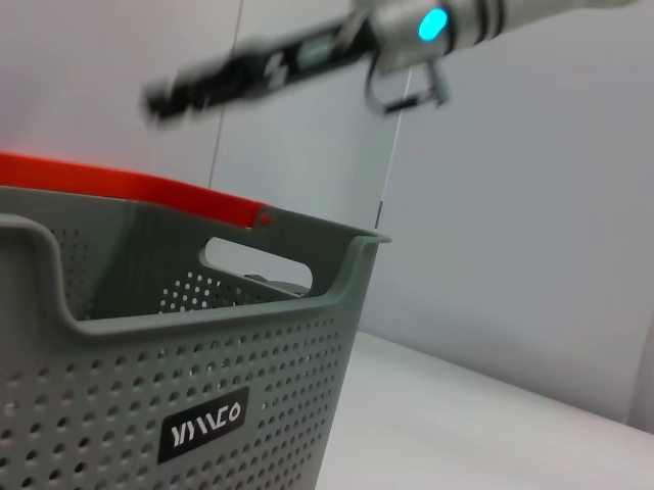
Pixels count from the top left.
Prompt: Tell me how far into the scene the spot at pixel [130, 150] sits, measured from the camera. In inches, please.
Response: Approximately 21.2 inches.

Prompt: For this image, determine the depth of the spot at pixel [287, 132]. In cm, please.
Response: Estimated at 71.2 centimetres.

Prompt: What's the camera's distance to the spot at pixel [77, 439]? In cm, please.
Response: The depth is 23.1 centimetres.

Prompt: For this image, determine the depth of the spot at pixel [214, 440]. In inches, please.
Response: I'd estimate 11.7 inches.

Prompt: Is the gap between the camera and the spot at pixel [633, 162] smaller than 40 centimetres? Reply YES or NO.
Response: NO

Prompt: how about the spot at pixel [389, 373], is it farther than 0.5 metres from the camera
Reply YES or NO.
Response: YES

